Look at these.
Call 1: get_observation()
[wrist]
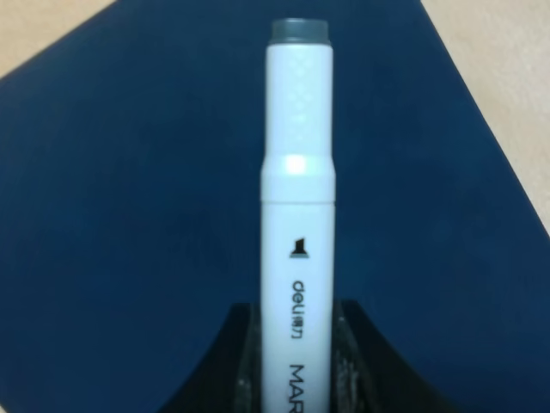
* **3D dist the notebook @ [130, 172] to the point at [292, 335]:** 6.4 centimetres.
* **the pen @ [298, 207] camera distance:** 10.0 centimetres.
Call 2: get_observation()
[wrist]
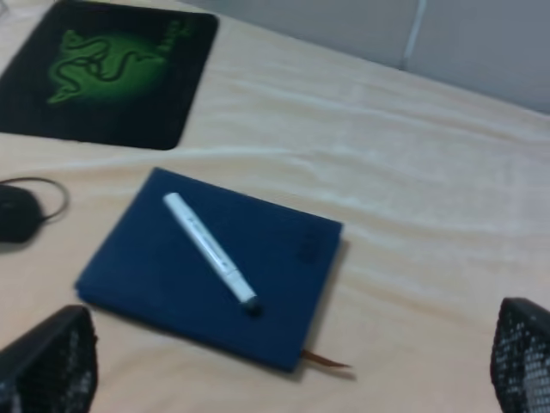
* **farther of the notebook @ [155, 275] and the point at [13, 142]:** The point at [13, 142].
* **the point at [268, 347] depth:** 43.6 centimetres.
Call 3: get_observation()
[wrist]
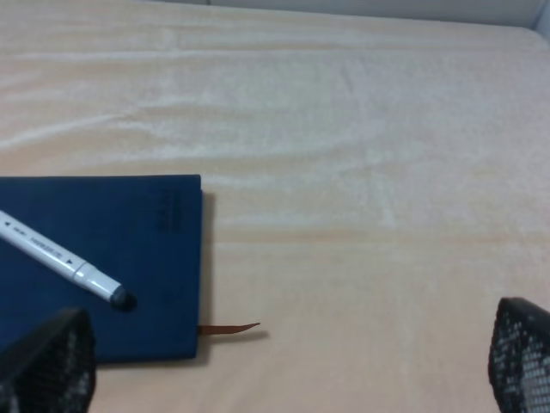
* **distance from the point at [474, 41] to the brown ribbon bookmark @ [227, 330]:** 46.1 centimetres.
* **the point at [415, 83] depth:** 56.6 centimetres.
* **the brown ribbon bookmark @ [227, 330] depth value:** 37.0 centimetres.
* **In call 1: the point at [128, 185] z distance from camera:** 13.8 centimetres.
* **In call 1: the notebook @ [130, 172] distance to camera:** 13.8 centimetres.
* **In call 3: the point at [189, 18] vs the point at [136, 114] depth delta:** 10.4 centimetres.
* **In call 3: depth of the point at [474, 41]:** 62.0 centimetres.
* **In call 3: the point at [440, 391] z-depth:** 35.9 centimetres.
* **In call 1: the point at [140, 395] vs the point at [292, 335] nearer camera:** The point at [292, 335].
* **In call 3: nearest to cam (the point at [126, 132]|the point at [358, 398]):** The point at [358, 398].
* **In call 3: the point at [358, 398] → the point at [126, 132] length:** 31.3 centimetres.
